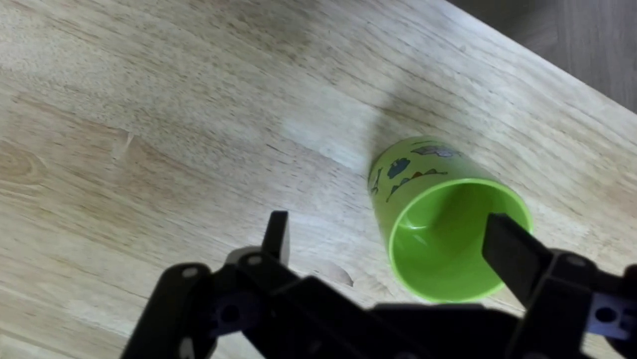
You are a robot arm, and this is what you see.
The surface at column 51, row 344 is it farther from camera than the mug at column 448, row 245? Write 1 for yes and 0 for no.
1
Report the depth value at the surface at column 391, row 64. Give it in cm. Just the number.
26.9
which is nearer, the surface at column 214, row 236 or the surface at column 112, row 29
surface at column 112, row 29
